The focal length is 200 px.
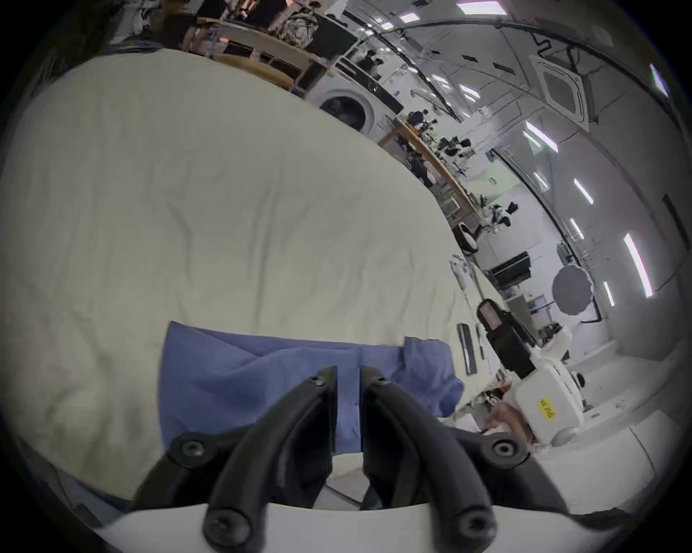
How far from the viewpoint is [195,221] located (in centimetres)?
20.1

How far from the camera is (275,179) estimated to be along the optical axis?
0.323 meters

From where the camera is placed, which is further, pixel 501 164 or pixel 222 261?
pixel 501 164

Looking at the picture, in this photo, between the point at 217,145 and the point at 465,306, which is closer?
the point at 217,145

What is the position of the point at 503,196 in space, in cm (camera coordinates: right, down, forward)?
(384.1, -198.2, 381.3)

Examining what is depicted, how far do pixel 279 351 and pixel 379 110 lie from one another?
157.7 centimetres

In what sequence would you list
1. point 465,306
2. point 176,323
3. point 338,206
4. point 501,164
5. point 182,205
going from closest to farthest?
point 176,323 < point 182,205 < point 338,206 < point 465,306 < point 501,164

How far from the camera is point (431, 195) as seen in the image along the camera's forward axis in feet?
3.940

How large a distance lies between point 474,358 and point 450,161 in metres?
4.533

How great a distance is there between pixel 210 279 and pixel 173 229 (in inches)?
3.07

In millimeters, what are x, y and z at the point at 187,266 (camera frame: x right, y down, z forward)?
(-171, -11, 179)

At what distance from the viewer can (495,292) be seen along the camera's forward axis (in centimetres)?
222.0

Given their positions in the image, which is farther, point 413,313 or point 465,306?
point 465,306

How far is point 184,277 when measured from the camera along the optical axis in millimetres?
172

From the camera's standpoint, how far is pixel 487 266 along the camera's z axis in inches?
167.18

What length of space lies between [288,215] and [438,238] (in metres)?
0.701

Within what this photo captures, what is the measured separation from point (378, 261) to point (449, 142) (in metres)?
4.978

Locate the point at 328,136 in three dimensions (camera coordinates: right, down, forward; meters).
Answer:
(-0.060, -0.465, 0.575)

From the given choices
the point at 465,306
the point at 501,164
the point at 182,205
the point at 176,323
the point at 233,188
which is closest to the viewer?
the point at 176,323

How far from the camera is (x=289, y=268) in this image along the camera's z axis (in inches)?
10.60

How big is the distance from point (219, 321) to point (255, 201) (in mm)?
184

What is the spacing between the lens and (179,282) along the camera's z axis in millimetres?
166

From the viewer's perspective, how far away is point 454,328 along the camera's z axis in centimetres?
53.0
